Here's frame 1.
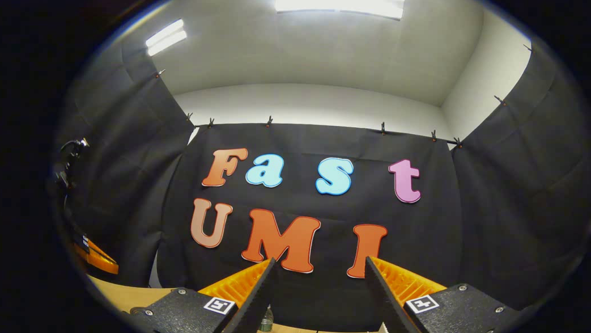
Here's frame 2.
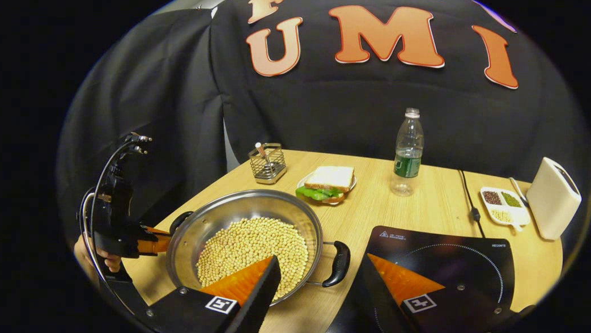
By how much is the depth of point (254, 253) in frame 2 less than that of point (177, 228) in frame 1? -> 0.582m
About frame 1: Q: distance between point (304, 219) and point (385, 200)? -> 0.359m
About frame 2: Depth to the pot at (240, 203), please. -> 0.323m
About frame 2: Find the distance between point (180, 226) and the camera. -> 0.257m
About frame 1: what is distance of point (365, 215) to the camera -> 0.690m
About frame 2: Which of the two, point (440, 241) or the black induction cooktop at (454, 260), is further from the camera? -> Point (440, 241)
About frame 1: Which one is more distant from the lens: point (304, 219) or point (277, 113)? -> Point (277, 113)
